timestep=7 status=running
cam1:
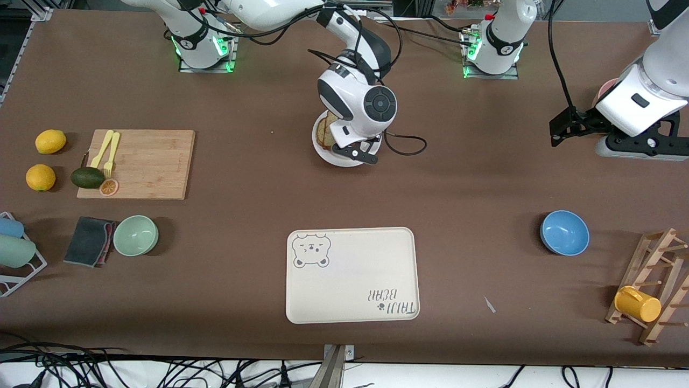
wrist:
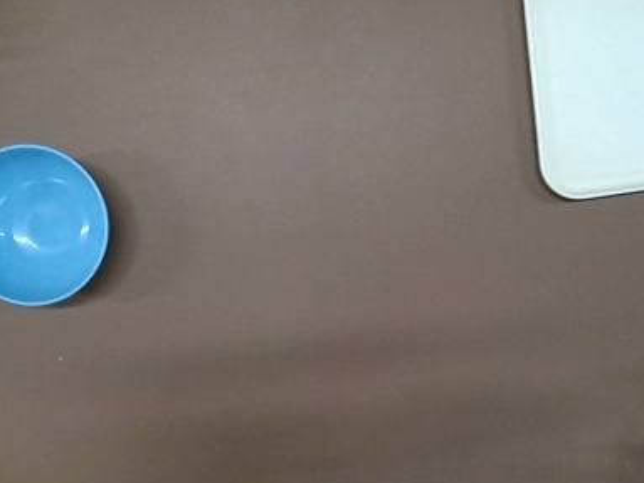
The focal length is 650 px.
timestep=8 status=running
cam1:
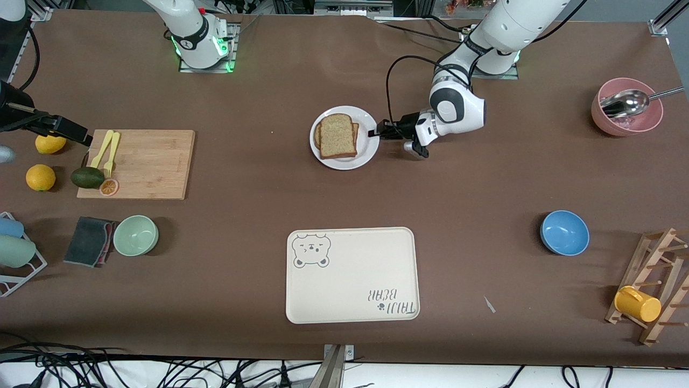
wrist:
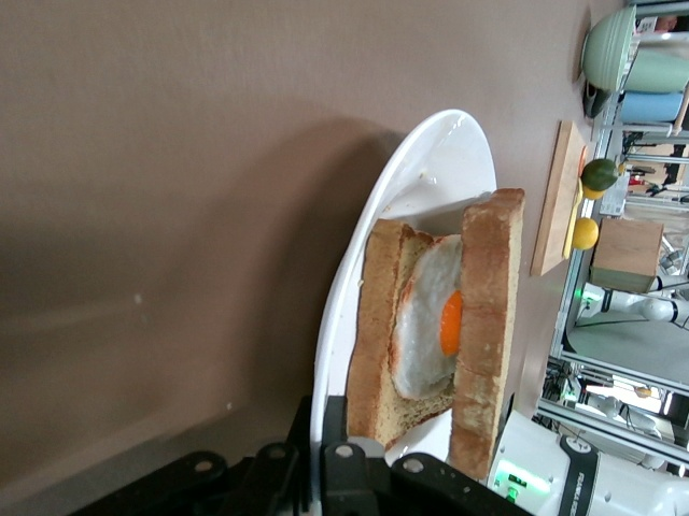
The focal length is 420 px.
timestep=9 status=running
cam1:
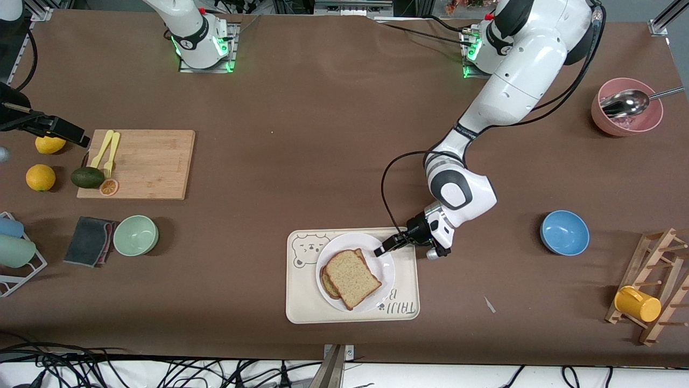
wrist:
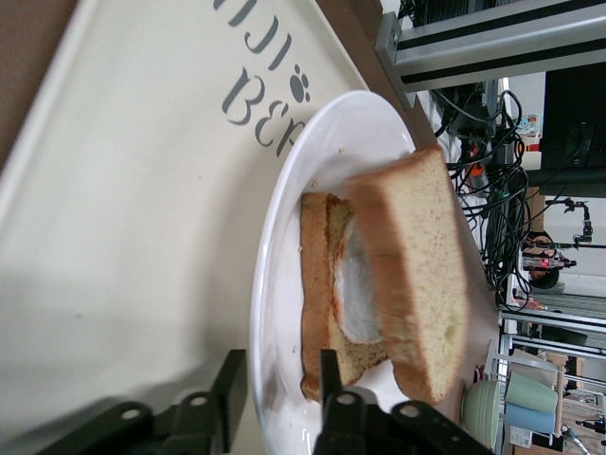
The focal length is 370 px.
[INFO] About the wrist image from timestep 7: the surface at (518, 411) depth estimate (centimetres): 59.6
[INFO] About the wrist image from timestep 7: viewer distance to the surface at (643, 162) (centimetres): 59.0
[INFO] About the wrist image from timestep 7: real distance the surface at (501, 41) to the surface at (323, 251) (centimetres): 23.5
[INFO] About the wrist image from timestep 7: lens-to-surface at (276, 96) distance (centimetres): 57.8
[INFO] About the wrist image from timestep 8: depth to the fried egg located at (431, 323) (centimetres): 18.3
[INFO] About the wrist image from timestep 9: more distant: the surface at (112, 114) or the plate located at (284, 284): plate located at (284, 284)
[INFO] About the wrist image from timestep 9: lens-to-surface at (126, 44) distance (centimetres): 11.8
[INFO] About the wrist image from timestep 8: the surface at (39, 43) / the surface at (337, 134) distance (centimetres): 9.8
